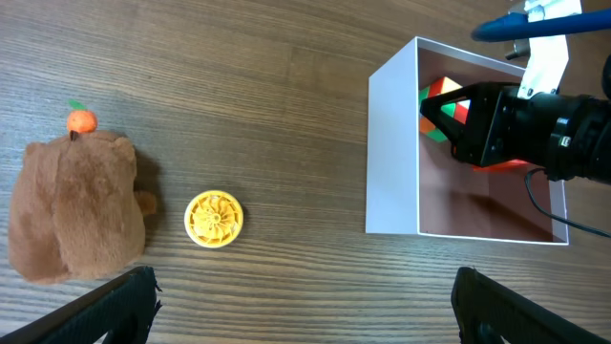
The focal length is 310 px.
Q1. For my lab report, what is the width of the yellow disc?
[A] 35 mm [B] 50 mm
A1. B

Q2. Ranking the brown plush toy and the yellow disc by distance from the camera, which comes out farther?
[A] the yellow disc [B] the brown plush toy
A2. A

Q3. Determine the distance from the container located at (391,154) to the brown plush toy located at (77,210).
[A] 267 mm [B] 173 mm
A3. A

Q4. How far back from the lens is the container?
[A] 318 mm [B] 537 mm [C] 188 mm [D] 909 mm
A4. A

